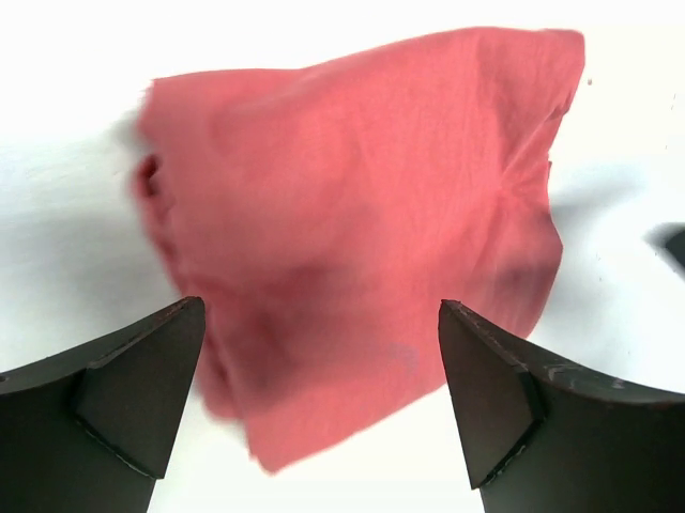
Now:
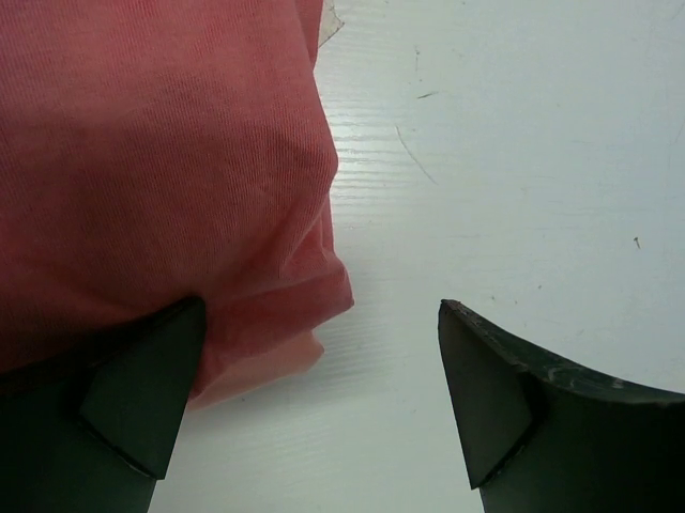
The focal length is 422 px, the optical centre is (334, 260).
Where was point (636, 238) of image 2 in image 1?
out of view
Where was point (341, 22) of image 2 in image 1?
out of view
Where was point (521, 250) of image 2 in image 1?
out of view
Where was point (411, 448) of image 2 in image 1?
out of view
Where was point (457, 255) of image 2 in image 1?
out of view
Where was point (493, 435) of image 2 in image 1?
on the gripper
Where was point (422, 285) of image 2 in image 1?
out of view
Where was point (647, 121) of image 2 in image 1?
out of view
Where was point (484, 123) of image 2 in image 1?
out of view
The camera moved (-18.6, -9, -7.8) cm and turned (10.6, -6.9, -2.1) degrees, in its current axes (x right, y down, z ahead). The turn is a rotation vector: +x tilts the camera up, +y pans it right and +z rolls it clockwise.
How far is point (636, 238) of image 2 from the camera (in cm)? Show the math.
In image 1: out of view, so can't triangulate
Depth ≈ 29.9 cm
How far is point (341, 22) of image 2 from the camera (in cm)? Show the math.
In image 1: out of view, so can't triangulate
Depth ≈ 20.8 cm
